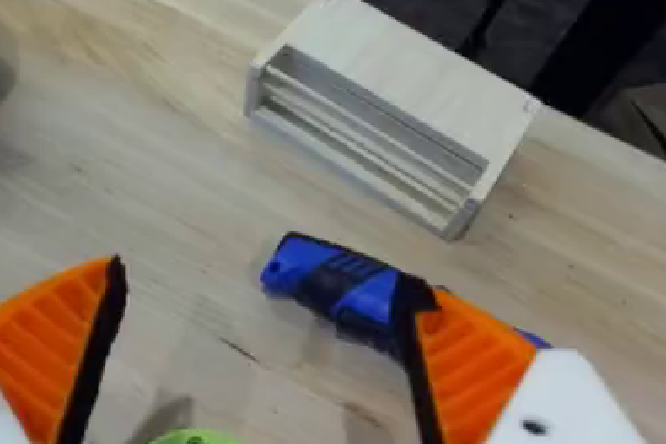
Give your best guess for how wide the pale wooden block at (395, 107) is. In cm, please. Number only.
11.8
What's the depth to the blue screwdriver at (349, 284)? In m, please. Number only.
0.378
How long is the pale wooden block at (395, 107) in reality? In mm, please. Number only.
181
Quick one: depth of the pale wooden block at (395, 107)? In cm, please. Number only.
42.3
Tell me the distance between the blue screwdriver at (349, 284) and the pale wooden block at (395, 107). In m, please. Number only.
0.133
